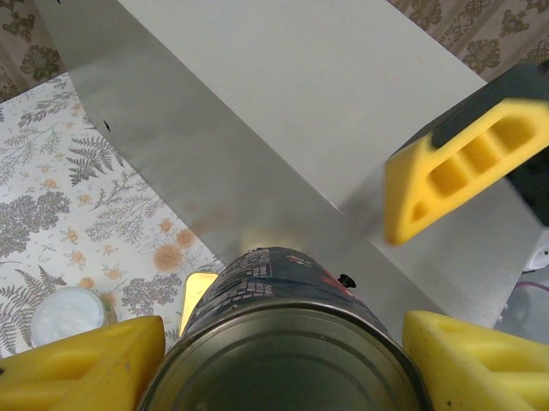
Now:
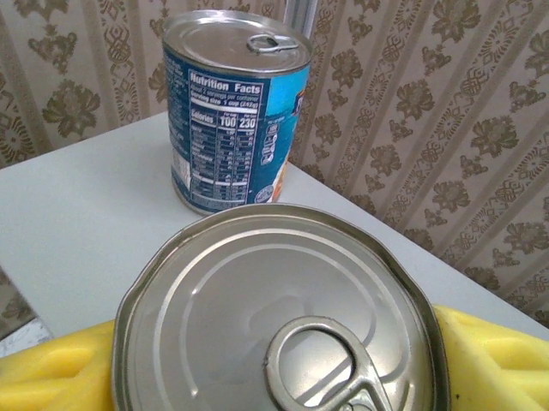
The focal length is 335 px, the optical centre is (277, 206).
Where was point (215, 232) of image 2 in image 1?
moved
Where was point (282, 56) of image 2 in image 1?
out of view
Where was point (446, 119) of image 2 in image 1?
out of view
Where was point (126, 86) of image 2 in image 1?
out of view
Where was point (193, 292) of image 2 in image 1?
moved
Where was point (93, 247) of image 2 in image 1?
out of view
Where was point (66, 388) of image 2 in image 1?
on the gripper
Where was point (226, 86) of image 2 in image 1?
out of view
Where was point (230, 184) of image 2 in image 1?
out of view
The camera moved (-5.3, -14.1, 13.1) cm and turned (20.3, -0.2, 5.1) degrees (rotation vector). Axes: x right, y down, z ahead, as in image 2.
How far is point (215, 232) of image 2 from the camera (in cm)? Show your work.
Same point in image 1: it moved, so can't triangulate
Estimated depth ≈ 9.0 cm
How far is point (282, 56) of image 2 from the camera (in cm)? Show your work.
Same point in image 1: out of view, so can't triangulate
Estimated depth ≈ 18.2 cm
